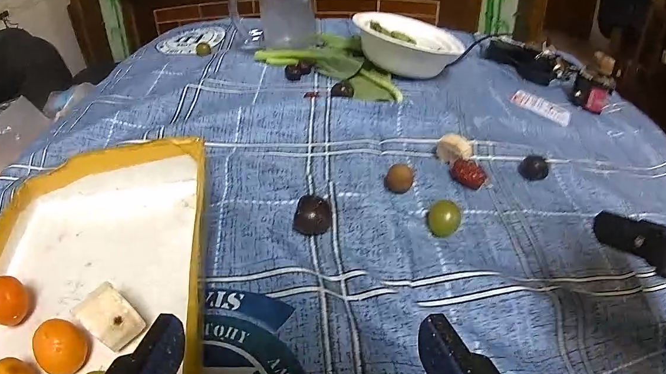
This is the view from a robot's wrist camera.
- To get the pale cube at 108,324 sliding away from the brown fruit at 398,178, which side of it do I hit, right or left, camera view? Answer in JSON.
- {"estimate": "right"}
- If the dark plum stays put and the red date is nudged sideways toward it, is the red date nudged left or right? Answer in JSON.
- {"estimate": "left"}
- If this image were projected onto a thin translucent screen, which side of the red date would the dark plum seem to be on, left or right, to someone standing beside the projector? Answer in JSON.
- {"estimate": "left"}
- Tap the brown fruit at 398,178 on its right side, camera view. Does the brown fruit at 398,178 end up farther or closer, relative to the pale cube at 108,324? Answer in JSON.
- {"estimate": "closer"}
